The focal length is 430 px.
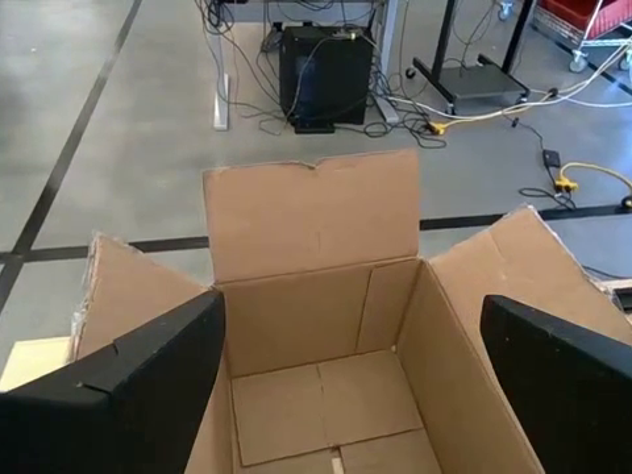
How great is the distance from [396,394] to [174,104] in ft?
8.61

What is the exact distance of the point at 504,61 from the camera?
9.403 ft

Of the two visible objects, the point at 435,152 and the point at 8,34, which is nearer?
the point at 435,152

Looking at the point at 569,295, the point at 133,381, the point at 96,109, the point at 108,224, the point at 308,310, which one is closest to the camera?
the point at 133,381

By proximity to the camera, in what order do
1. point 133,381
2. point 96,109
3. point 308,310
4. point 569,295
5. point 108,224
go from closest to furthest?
point 133,381 → point 569,295 → point 308,310 → point 108,224 → point 96,109

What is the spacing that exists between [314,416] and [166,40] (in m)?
3.66

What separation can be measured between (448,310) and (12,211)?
85.31 inches

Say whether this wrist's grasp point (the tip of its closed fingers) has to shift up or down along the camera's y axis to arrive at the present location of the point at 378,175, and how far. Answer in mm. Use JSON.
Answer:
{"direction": "up", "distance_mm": 63}

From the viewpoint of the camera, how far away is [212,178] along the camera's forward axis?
0.28 m

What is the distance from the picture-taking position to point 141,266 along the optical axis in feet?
0.81

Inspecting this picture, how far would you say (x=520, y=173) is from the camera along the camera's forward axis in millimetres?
2264

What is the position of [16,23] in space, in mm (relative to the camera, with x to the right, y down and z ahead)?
(-2518, -1798, 3502)

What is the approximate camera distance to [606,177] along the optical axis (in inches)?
89.75

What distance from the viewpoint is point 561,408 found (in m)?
0.07

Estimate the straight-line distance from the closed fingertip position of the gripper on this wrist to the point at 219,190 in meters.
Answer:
0.20

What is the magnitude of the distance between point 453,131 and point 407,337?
2395mm

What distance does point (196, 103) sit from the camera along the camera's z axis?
2.65m

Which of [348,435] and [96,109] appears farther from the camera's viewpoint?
[96,109]

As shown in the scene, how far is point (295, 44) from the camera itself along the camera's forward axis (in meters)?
2.19

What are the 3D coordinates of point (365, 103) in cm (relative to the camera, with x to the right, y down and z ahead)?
(28.1, -76.7, 245.8)

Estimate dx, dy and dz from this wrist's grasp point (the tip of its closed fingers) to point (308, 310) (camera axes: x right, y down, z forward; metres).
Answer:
(-0.014, 0.037, 0.225)

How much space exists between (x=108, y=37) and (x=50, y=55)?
0.49 meters

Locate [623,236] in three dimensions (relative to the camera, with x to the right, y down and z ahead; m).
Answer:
(1.395, -0.003, 1.949)

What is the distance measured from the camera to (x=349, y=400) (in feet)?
1.21

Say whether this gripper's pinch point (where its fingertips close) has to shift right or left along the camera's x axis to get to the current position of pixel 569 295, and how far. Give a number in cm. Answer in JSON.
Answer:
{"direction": "right", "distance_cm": 13.3}

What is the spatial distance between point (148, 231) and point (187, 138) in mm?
736

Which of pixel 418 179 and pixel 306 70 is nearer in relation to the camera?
pixel 418 179
